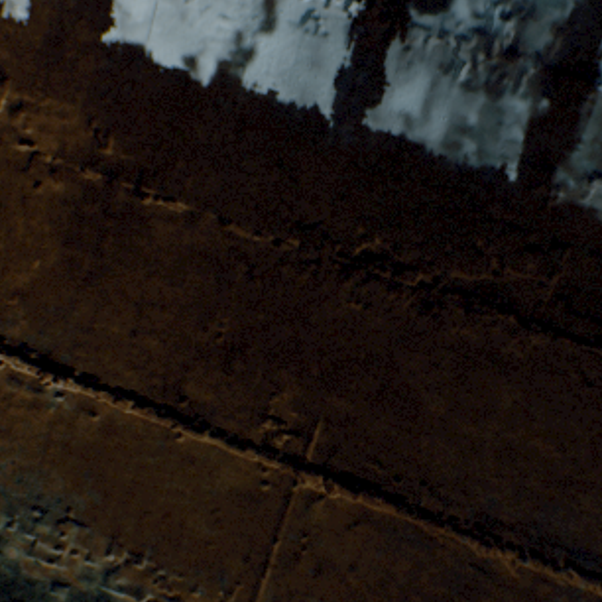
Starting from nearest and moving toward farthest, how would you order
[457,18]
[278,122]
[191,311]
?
[457,18] < [278,122] < [191,311]

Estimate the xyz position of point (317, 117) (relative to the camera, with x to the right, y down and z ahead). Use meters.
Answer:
(0.03, -0.25, 0.89)

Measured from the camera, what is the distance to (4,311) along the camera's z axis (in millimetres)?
1051

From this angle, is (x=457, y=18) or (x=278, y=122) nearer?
(x=457, y=18)

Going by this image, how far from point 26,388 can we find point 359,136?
651mm

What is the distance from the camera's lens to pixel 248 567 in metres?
1.00

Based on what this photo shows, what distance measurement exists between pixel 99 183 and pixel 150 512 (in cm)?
51

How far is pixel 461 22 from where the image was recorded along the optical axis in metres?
0.82

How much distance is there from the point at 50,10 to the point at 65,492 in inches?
28.5

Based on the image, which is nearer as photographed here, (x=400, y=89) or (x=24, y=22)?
(x=400, y=89)

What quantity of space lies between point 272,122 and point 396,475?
0.54 meters

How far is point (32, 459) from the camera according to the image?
1072 mm

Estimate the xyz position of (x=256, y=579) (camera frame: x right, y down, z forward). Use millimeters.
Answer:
(-65, 443, 999)

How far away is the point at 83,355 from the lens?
103cm

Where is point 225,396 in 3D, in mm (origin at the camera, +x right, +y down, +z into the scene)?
(-108, 147, 975)

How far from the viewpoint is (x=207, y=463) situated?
3.27 feet

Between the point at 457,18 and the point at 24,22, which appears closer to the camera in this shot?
the point at 457,18

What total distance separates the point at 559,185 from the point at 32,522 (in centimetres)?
97

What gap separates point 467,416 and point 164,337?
0.47 m

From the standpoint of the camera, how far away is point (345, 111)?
2.88 feet

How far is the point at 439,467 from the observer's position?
2.96 ft

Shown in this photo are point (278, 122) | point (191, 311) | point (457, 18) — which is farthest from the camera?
point (191, 311)

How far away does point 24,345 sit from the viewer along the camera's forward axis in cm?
105
